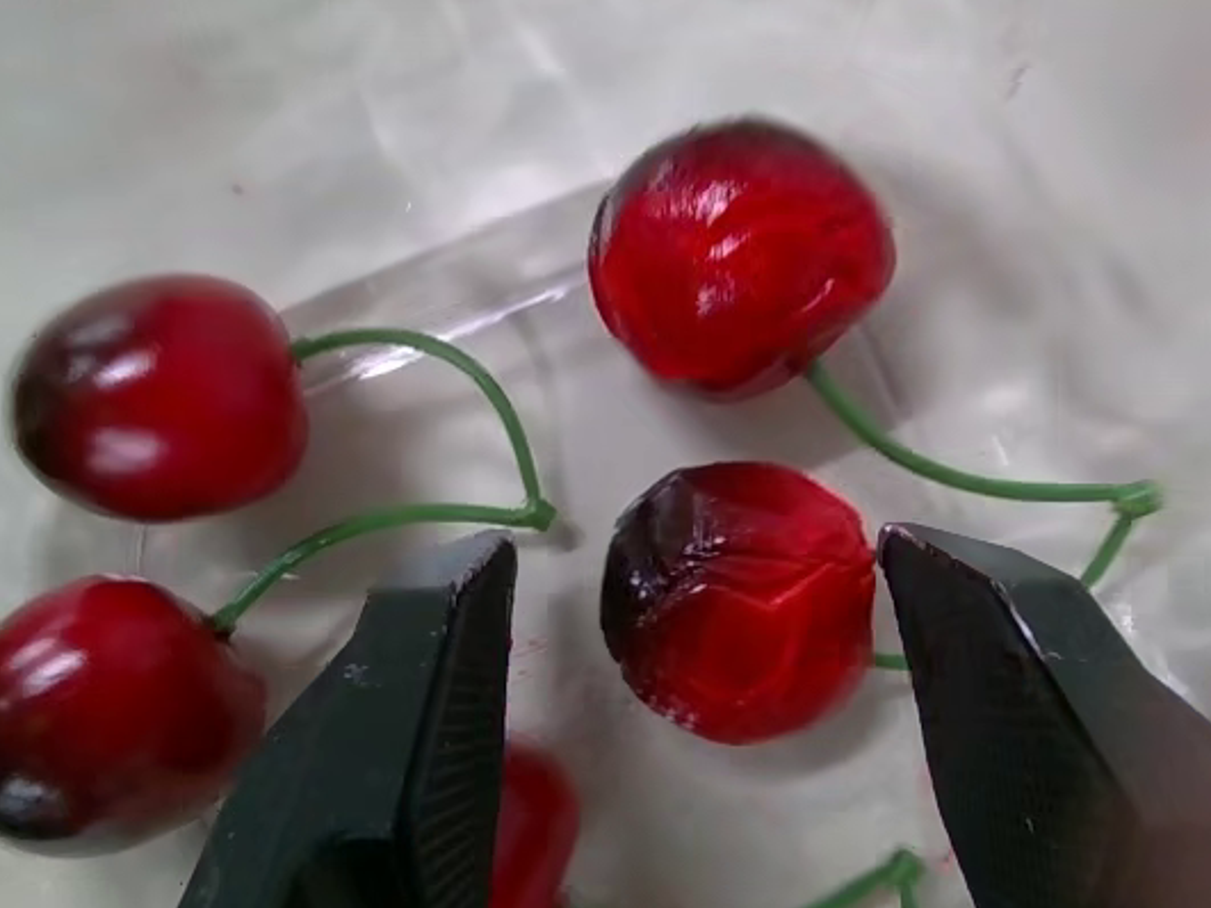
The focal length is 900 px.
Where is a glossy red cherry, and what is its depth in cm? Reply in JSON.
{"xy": [156, 398], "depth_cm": 9.1}
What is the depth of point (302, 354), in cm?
11.4
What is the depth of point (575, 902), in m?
0.106
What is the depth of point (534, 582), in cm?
11.0
